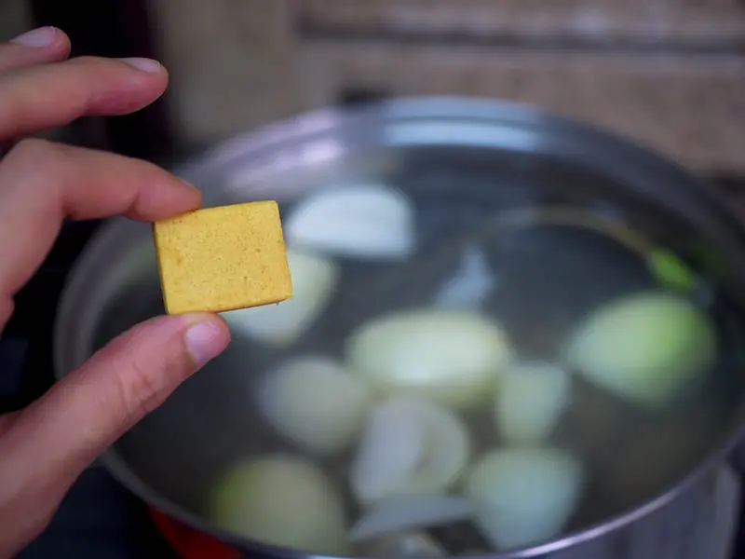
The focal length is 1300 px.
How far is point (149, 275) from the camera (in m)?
0.443
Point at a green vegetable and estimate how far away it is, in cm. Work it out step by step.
Position in the image: (643, 347)
Edge pixels: (565, 356), (716, 341)
Size in pixels = sqrt((716 - 565)**2 + (356 - 341)**2) = 152 px
Real size ~ 5.1 cm
Depth = focal length * real size / size in pixels = 1300 * 5.1 / 152 = 43.6 cm
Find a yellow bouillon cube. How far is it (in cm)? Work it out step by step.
Position in the image: (222, 259)
Edge pixels: (158, 266), (283, 252)
Size in pixels = sqrt((283 - 158)**2 + (266 - 252)**2) = 126 px
Real size ~ 3.3 cm
Depth = focal length * real size / size in pixels = 1300 * 3.3 / 126 = 34.0 cm
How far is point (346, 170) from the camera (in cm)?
49.9
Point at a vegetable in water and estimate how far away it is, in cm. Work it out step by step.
Position in the image: (432, 355)
Edge pixels: (346, 347), (508, 361)
Size in pixels = sqrt((508 - 346)**2 + (361 - 347)**2) = 163 px
Real size ~ 5.5 cm
Depth = focal length * real size / size in pixels = 1300 * 5.5 / 163 = 43.9 cm
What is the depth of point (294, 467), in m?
0.403
